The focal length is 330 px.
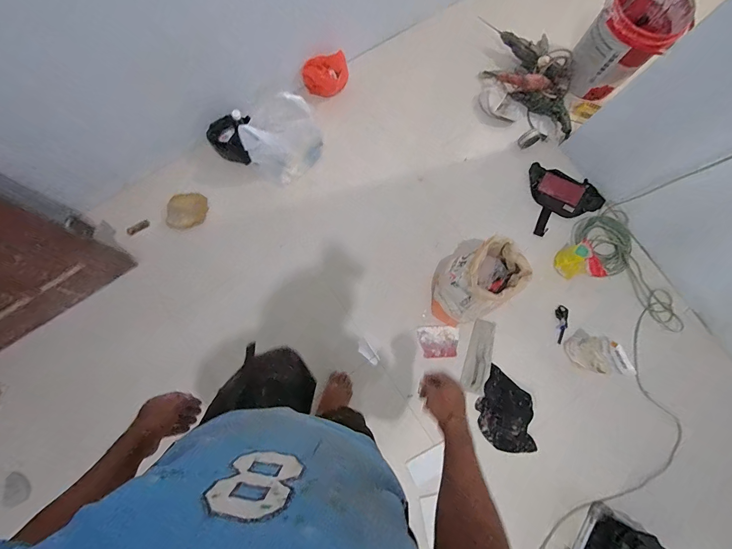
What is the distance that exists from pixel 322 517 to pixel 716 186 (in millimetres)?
1884

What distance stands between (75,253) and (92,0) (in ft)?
2.77

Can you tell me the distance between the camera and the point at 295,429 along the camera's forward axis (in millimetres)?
391

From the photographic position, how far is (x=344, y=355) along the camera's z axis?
1.45 m

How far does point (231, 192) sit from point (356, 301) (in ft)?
2.36

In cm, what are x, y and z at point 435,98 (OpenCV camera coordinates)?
(34.1, -86.1, 163.1)

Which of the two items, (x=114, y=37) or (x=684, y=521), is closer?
(x=114, y=37)

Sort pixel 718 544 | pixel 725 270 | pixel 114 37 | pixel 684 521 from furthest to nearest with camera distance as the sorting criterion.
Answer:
pixel 725 270, pixel 684 521, pixel 718 544, pixel 114 37

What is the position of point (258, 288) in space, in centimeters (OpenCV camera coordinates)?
(-48.4, 6.1, 149.9)

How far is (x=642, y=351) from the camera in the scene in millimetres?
1401

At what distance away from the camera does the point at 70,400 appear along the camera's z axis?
132.9 centimetres

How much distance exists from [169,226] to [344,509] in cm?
145.4

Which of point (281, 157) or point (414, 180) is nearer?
point (281, 157)

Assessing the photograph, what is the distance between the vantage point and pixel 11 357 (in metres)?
1.29

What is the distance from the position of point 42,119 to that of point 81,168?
0.28 metres

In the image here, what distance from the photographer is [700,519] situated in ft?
3.85

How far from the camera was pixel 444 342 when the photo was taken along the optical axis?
136.6 centimetres

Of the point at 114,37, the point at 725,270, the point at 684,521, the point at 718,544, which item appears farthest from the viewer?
the point at 725,270

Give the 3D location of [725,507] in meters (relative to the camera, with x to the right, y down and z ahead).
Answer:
(1.213, 0.786, 1.126)

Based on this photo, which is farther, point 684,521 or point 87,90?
point 684,521

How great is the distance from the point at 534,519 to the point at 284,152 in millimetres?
1789

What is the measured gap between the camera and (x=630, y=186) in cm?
137.4

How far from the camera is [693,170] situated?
1209 millimetres
